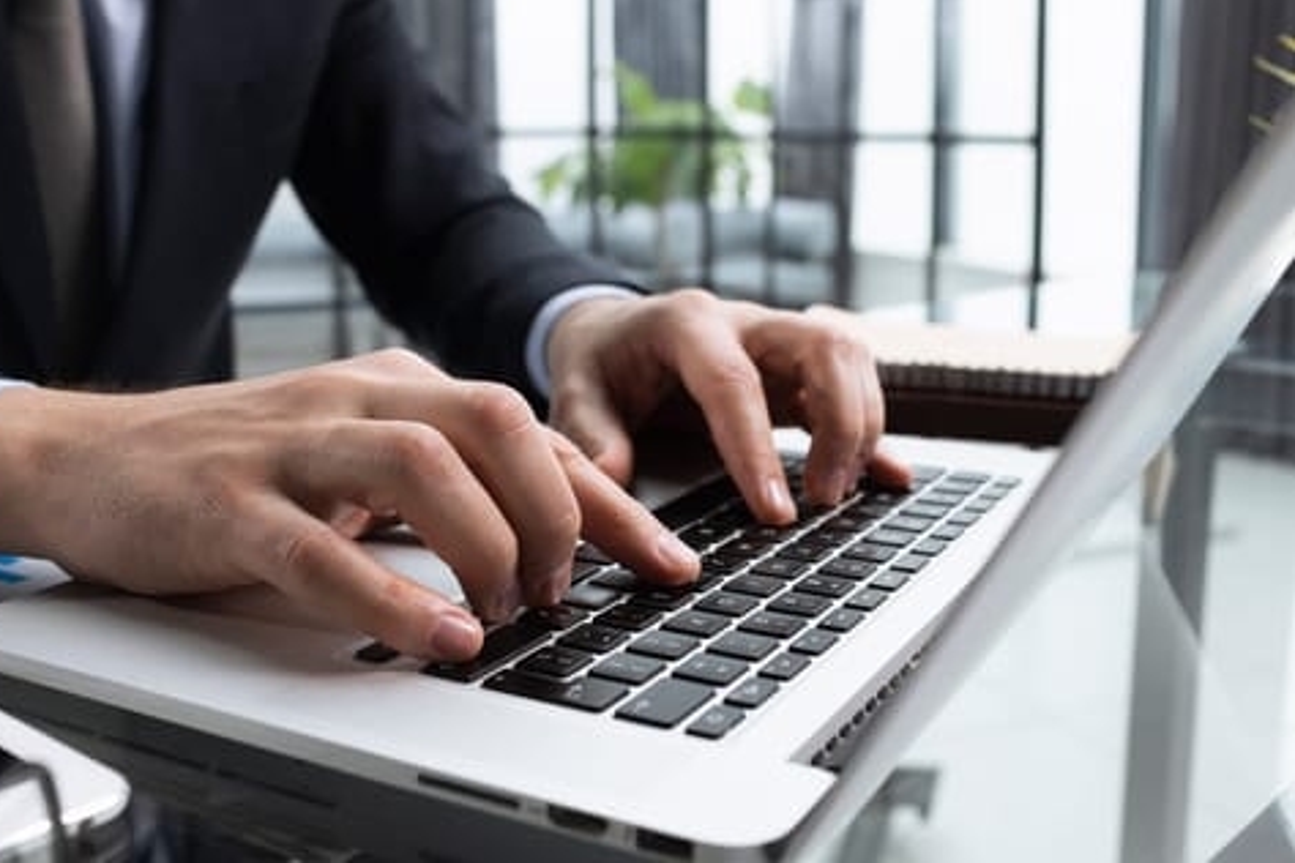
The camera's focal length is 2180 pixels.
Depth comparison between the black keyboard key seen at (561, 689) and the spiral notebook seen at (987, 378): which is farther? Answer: the spiral notebook
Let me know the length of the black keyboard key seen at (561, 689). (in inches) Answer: 1.7 in
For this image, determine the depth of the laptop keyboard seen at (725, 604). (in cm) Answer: 74.1 cm
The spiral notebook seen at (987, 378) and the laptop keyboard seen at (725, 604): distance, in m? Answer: 0.341 m
